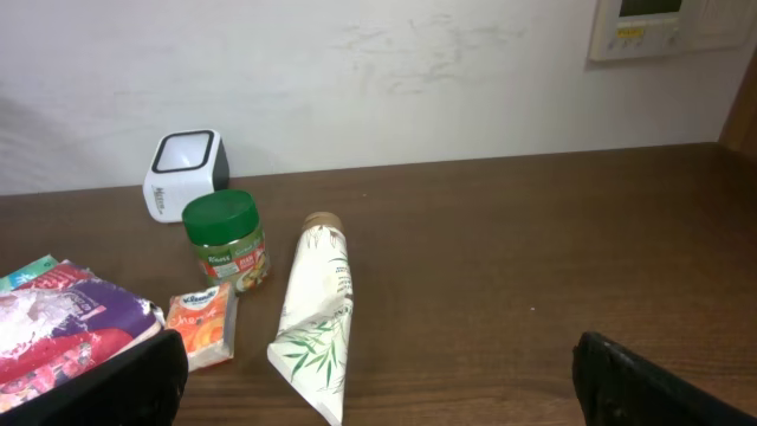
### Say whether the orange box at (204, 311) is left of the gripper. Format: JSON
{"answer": true}

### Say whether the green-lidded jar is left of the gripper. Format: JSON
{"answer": true}

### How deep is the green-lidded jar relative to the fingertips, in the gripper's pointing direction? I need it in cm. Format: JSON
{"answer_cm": 23.4}

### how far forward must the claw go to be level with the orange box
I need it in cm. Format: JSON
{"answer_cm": 18.5}

